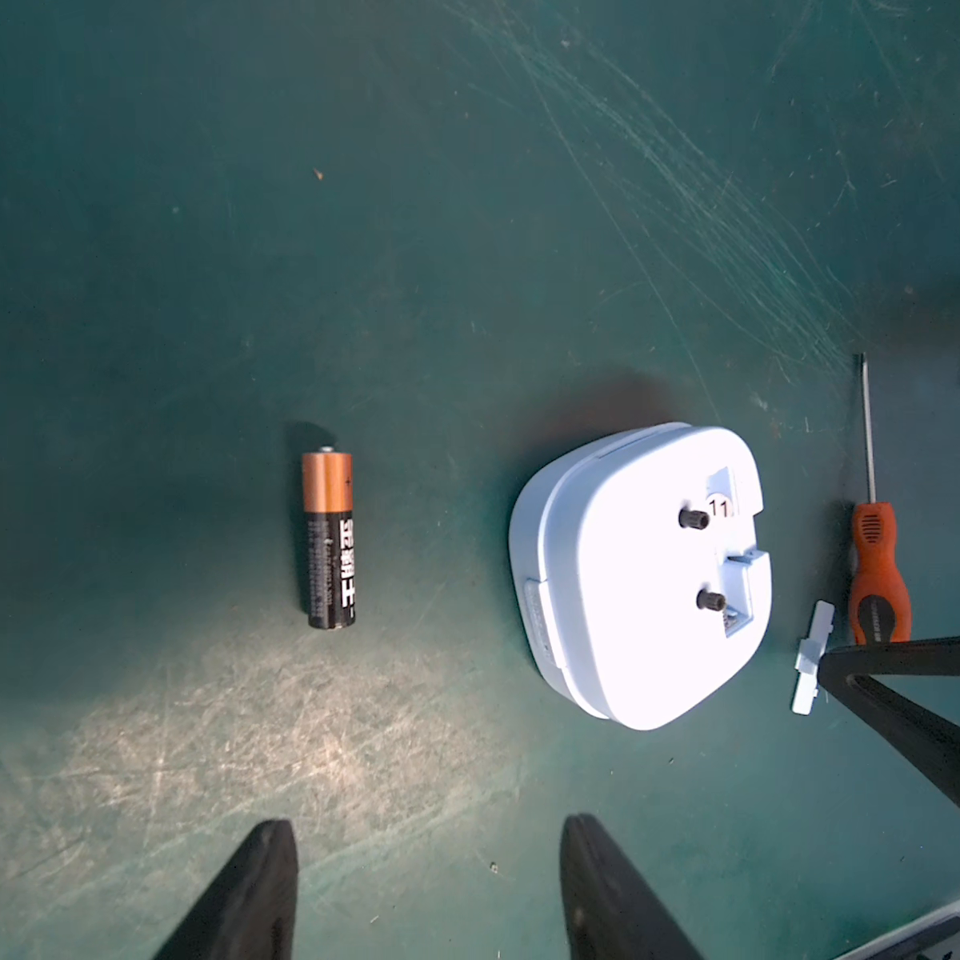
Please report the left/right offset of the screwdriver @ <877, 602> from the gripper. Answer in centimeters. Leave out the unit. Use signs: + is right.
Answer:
23.5
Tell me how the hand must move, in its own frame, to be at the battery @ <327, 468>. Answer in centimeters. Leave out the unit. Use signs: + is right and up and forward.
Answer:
(-3.0, 3.0, 8.0)
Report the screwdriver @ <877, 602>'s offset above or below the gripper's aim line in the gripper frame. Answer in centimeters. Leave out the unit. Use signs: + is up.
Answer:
-7.7
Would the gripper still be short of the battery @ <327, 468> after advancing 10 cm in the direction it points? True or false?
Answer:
False
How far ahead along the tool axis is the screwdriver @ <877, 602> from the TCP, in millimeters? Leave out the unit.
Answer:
171
